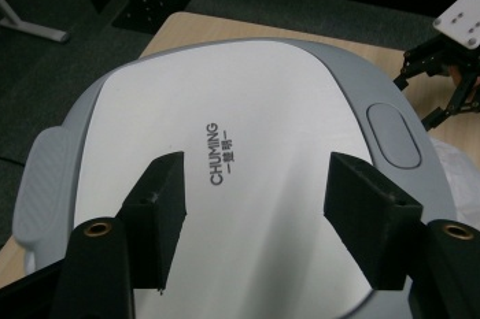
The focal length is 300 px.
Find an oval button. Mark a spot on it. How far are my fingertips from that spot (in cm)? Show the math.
Where the fingertips would meet: pixel (255, 174), depth ~ 11.4 cm
Oval button: pixel (392, 134), depth ~ 15.8 cm
Forward = object depth - fingertip depth = 15.8 - 11.4 = 4.4 cm
Right of the fingertips ~ 7.7 cm
Down from the fingertips ~ -1.8 cm
Straight-line distance = sqrt(forward**2 + right**2 + down**2) = sqrt(4.4**2 + 7.7**2 + (-1.8)**2) = 9.0 cm
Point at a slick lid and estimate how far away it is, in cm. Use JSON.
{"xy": [242, 169], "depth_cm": 15.5}
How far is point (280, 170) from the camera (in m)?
0.153
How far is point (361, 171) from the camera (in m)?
0.083
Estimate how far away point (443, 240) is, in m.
0.063
